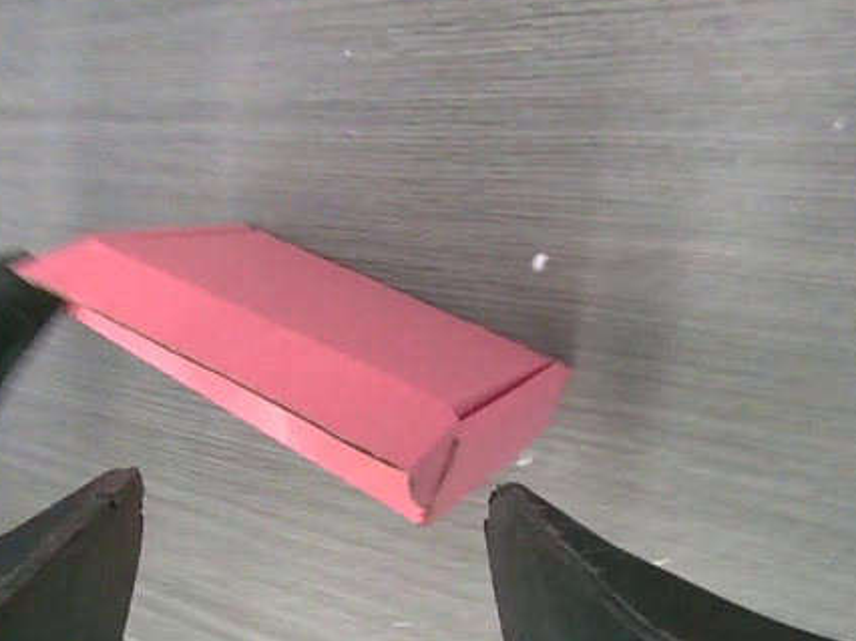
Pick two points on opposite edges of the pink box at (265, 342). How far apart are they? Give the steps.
True span ≈ 14.0 cm
Endpoints: (56, 249), (515, 454)
Apparent span = √((515 - 56)² + (454 - 249)²) = 503 px
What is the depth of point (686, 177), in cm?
21.4
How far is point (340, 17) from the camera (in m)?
0.26
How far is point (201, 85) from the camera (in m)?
0.29
